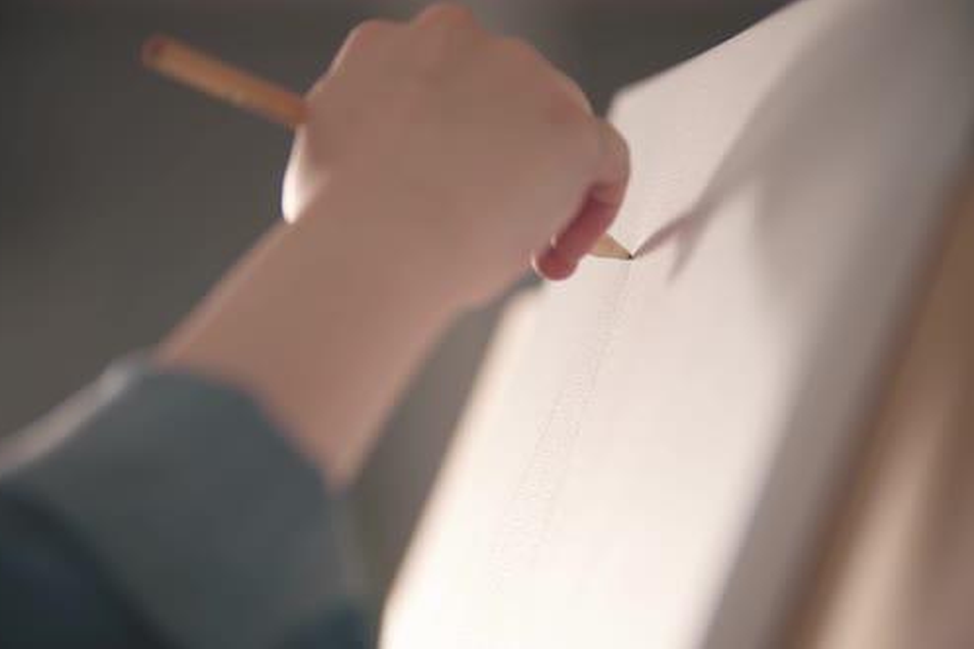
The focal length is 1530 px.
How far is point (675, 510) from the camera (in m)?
0.502
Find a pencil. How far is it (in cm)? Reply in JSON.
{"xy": [263, 97], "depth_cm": 45.5}
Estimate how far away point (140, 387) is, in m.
0.355
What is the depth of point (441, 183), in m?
0.421
